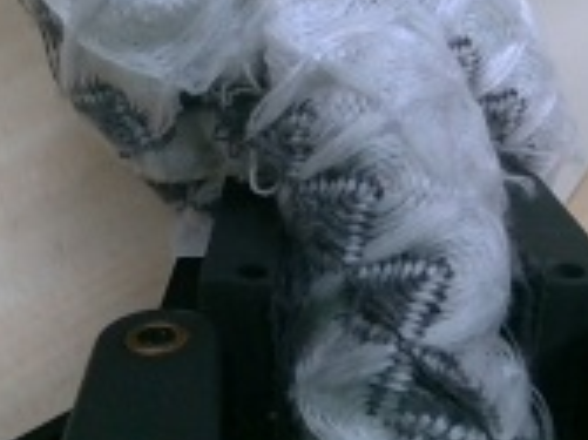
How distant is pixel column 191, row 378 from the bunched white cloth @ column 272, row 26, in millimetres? They're about 35 millimetres apart.
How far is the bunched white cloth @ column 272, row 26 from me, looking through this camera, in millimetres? 76 millimetres from the camera.
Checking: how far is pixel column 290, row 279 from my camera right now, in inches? Its depth is about 3.2 inches.
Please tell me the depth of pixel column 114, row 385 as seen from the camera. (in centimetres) The camera is 6.7 centimetres from pixel column 114, row 385.
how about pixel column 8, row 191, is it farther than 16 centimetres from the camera no
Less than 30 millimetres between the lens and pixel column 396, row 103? no
